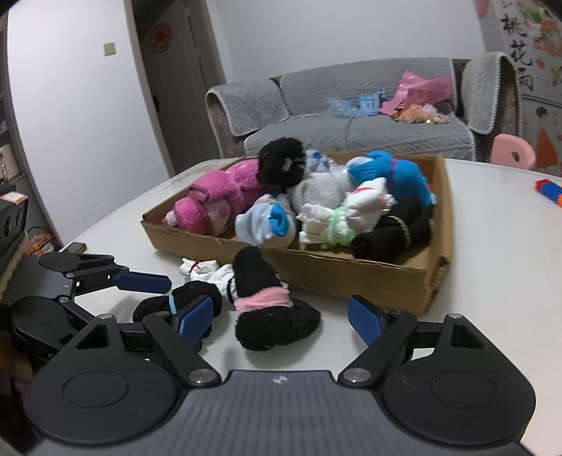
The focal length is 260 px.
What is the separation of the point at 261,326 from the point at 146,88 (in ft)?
5.87

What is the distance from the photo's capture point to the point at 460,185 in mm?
298

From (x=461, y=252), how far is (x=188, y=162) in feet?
8.63

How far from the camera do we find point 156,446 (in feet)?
0.10

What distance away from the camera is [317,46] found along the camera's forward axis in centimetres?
141.0

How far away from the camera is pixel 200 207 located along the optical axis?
27.0cm

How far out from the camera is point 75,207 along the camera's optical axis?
1.10 meters

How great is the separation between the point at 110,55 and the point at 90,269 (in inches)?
65.14

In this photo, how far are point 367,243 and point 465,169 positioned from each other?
0.32m

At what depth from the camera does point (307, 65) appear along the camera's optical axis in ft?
5.02

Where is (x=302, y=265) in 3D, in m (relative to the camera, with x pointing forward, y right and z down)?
(0.175, 0.015, 0.018)

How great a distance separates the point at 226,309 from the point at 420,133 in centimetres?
103.5

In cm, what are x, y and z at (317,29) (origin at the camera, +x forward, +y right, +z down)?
(133.3, 25.4, -142.0)

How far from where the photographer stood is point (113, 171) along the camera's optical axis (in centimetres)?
127.6

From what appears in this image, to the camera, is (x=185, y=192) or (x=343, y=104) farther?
(x=343, y=104)

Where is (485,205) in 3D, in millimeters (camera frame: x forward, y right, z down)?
(244, 251, -42)

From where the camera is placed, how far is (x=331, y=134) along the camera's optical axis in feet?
3.68

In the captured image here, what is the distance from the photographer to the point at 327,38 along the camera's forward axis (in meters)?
1.34

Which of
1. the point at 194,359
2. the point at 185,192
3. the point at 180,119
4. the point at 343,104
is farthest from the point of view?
the point at 180,119

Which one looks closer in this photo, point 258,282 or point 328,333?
point 258,282

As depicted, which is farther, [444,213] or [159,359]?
[444,213]

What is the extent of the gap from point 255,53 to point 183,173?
1.59 m

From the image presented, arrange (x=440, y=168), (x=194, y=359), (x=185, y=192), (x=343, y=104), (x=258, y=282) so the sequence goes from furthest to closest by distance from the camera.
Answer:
(x=343, y=104), (x=185, y=192), (x=440, y=168), (x=258, y=282), (x=194, y=359)
